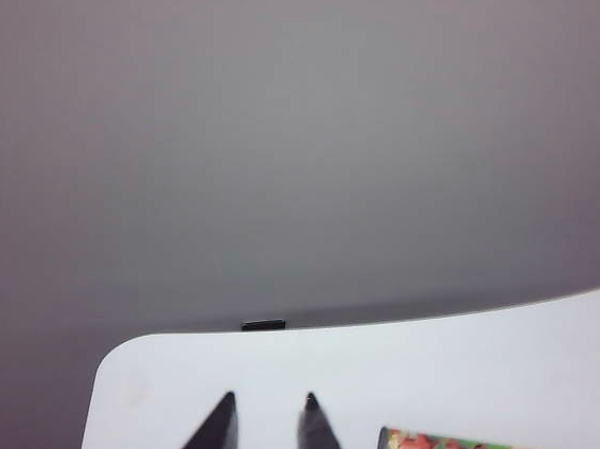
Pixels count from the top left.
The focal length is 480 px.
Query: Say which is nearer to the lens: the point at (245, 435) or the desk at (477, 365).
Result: the point at (245, 435)
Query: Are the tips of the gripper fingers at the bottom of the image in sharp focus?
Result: No, the tips of the gripper fingers appear blurred.
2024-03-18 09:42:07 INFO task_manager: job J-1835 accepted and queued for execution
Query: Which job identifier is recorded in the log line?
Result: The job identifier recorded in the log line is J-1835.
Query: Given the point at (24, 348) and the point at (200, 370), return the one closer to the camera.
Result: the point at (200, 370)
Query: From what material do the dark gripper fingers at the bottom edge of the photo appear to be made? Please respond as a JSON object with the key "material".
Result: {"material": "plastic or rubber"}
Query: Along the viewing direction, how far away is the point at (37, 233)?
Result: 30.2 inches
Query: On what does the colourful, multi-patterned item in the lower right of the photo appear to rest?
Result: The colourful item appears to rest on the white surface.
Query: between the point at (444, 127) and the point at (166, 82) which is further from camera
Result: the point at (444, 127)
